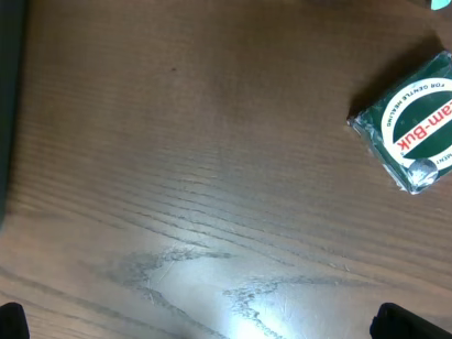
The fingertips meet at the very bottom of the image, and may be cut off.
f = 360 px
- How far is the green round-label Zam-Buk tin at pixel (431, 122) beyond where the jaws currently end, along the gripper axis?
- 5.6 inches
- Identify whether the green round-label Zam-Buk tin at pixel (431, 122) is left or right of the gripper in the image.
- right
